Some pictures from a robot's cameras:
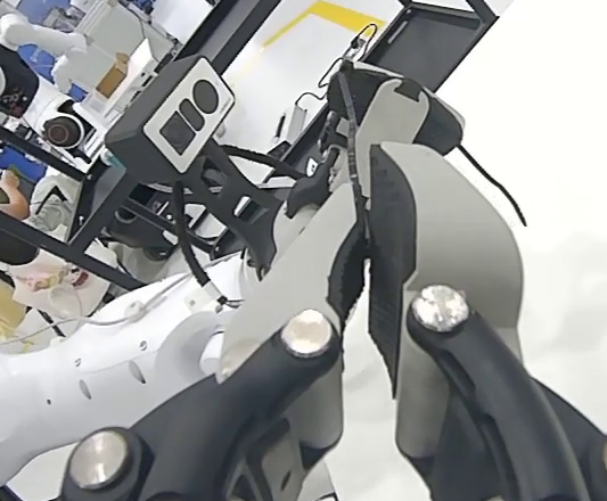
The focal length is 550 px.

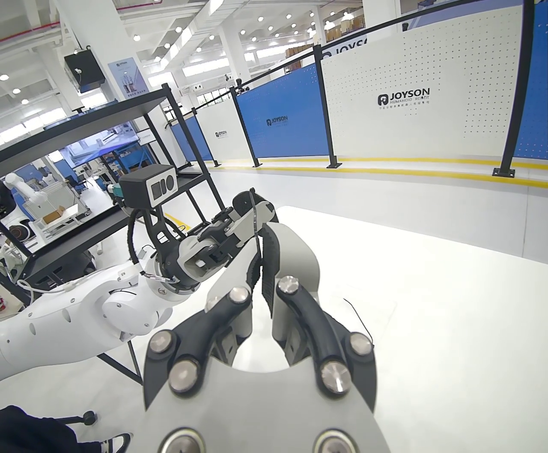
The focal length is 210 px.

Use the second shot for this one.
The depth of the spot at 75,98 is 11.7 feet.
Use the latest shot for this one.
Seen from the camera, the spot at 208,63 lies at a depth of 15.0 feet.
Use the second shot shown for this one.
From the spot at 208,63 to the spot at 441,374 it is 19.9 feet.
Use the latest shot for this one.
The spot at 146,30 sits 11.8 feet from the camera.
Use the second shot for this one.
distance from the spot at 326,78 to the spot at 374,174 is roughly 3.8 feet
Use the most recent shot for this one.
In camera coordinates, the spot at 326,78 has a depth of 7.0 feet.
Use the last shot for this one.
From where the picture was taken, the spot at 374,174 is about 6.8 feet away.
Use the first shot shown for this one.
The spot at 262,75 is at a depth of 10.4 feet.
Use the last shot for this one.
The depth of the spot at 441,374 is 0.8 feet.
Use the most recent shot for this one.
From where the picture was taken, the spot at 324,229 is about 1.9 feet away.
